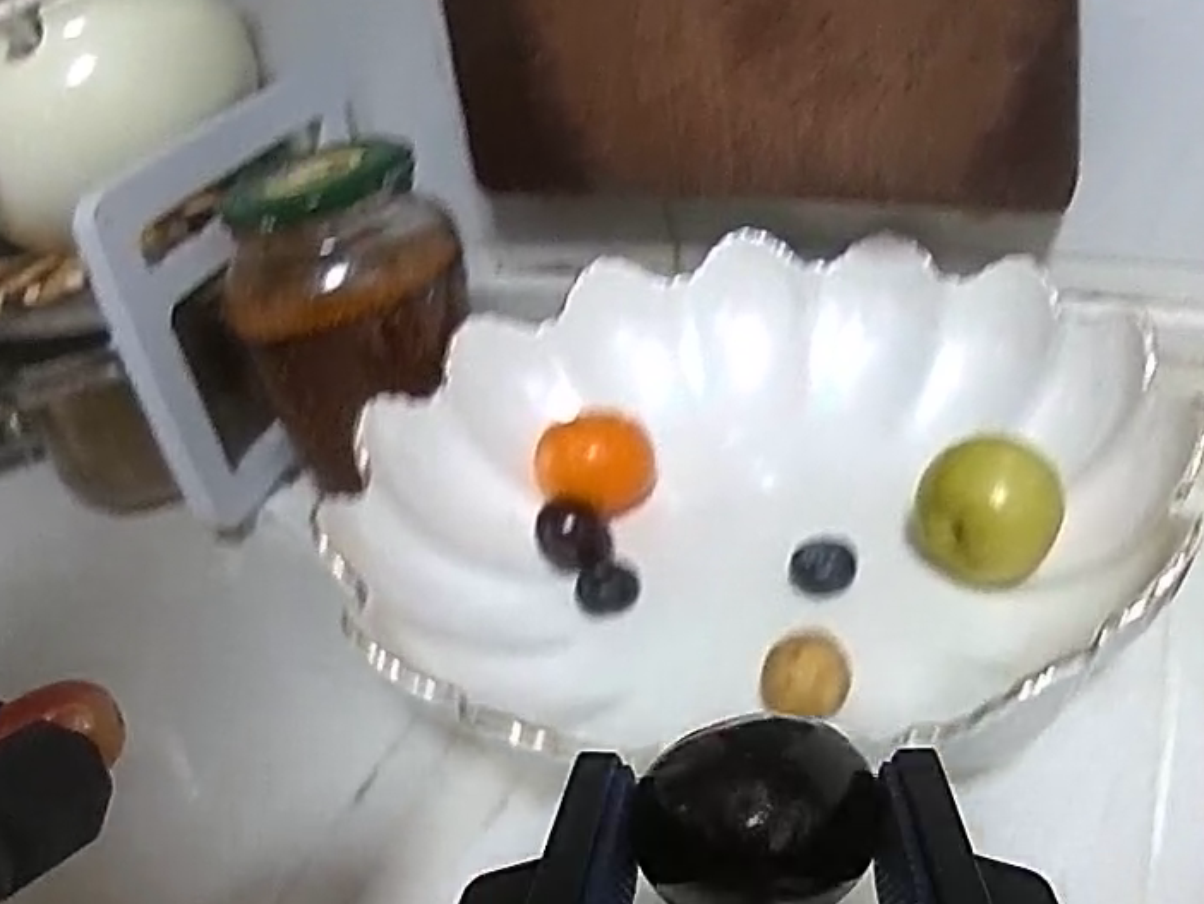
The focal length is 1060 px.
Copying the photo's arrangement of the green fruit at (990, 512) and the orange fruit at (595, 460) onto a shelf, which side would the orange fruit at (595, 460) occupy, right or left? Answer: Left
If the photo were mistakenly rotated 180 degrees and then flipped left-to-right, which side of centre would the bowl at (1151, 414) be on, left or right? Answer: Right
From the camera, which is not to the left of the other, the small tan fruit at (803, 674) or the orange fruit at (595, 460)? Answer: The small tan fruit
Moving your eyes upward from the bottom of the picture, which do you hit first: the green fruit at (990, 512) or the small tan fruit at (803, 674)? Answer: The small tan fruit
